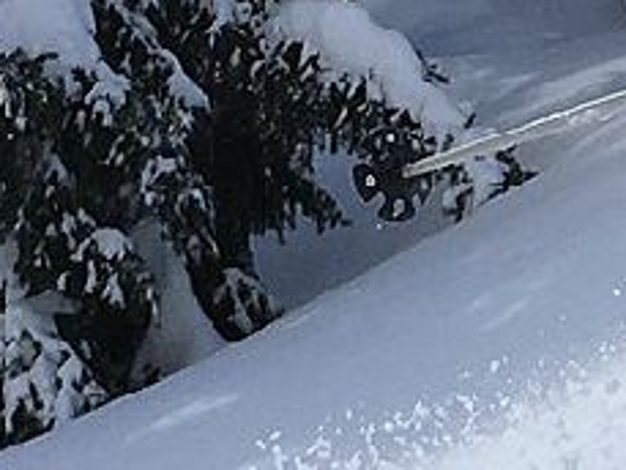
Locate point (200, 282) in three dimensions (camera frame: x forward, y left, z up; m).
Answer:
(10.78, 0.38, -0.18)

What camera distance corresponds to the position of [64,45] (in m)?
9.64

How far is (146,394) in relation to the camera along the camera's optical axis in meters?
9.02

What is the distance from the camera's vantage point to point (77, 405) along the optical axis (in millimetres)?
9866

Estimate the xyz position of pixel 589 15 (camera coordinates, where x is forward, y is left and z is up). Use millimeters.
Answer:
(16682, -1624, 1325)

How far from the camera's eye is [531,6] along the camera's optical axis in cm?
1669

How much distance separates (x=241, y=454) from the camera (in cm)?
763

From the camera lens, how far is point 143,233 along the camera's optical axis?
10423 millimetres

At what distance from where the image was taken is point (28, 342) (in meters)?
9.90

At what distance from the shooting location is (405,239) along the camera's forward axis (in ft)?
40.8

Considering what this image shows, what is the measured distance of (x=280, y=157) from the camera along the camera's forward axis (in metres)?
10.9
